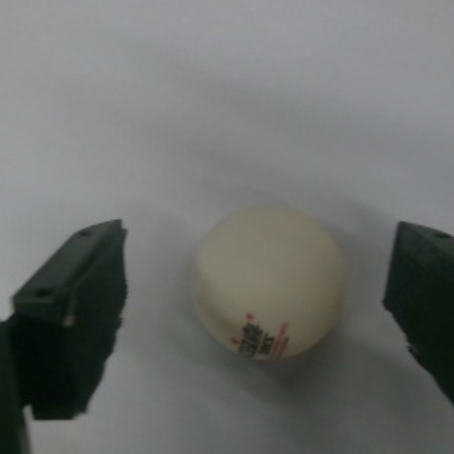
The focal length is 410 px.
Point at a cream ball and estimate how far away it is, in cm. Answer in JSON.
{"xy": [269, 282], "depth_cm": 9.2}
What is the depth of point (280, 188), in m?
0.14
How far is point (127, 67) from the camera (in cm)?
15.3
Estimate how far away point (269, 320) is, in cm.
9.3
